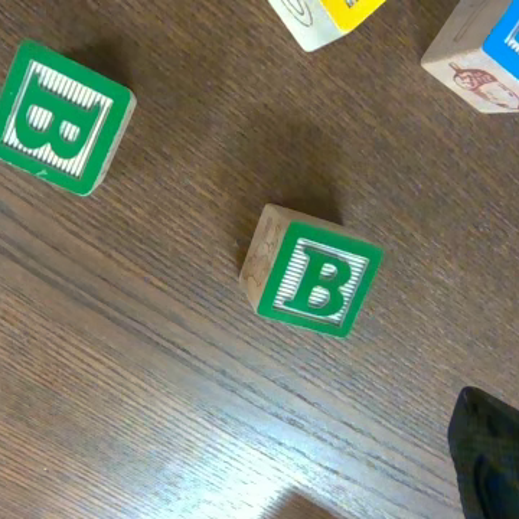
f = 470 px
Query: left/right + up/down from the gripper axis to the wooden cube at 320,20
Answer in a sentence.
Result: The alignment correction needed for the wooden cube at 320,20 in the tool frame is 3.6 centimetres to the right and 7.5 centimetres up.
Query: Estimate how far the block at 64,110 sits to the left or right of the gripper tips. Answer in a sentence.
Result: For the fingers to line up with the block at 64,110, the hand should shift 3.2 centimetres to the left.
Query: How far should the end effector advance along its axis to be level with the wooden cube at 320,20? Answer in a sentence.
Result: Moving straight along its axis, the tool tip reaches the level of the wooden cube at 320,20 after 7.1 centimetres.
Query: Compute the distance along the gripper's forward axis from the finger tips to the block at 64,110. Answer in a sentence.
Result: The along-axis distance from the fingertips to the block at 64,110 works out to 5.4 centimetres.
